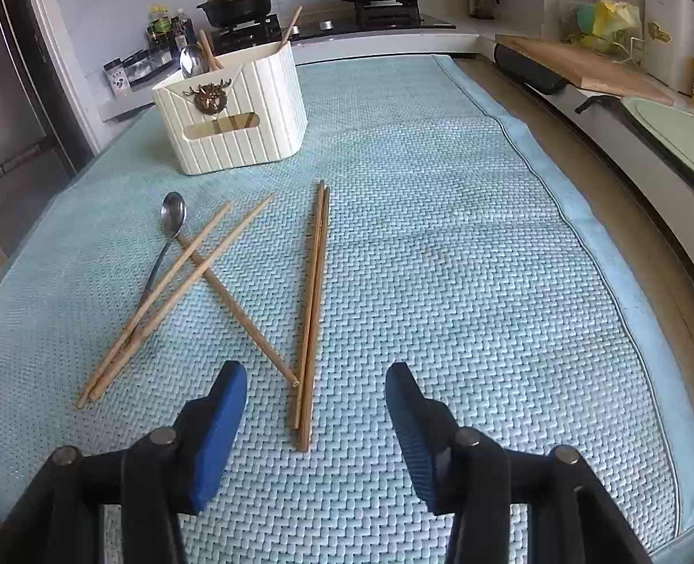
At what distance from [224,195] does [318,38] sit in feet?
2.07

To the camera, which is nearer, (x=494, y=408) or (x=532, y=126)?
(x=494, y=408)

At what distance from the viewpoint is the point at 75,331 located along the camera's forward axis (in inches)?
9.68

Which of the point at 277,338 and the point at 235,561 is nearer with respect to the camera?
the point at 235,561

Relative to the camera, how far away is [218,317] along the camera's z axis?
9.53 inches

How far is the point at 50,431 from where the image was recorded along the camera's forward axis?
0.17m

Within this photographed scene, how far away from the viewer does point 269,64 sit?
0.994ft

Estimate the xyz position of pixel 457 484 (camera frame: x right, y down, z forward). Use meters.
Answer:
(0.026, 0.045, 0.066)

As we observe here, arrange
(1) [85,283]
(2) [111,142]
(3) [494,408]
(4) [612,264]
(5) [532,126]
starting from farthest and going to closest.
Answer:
(2) [111,142] > (5) [532,126] > (1) [85,283] > (4) [612,264] > (3) [494,408]

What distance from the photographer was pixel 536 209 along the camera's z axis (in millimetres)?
281

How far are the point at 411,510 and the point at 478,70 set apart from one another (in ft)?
2.45

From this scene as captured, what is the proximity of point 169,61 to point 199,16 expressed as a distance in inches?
11.22

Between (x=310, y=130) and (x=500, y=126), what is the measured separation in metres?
0.25

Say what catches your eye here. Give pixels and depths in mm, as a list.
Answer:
- red-lidded pot (237, 2): 728 mm
- metal spoon (169, 229): 304 mm
- cream ribbed holder (234, 121): 348 mm
- blue-green mat (433, 280): 241 mm

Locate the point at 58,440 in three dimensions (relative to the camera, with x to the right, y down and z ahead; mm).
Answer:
(-209, 121, 171)

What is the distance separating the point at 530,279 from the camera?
0.756ft

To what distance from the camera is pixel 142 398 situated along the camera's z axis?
0.643ft

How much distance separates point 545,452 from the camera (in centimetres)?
15.1
